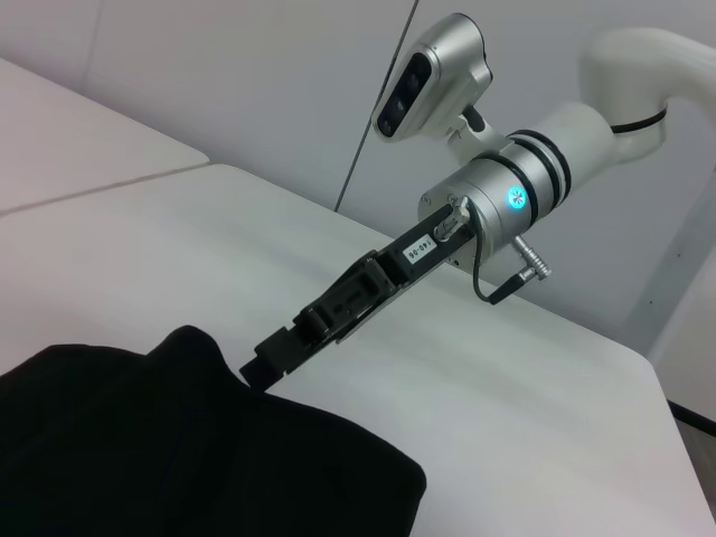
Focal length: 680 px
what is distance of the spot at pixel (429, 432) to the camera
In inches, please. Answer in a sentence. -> The camera is separated from the spot at pixel (429, 432) by 18.6 in.
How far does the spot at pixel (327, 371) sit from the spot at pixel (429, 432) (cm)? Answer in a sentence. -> The distance from the spot at pixel (429, 432) to the spot at pixel (327, 371) is 8.4 cm.
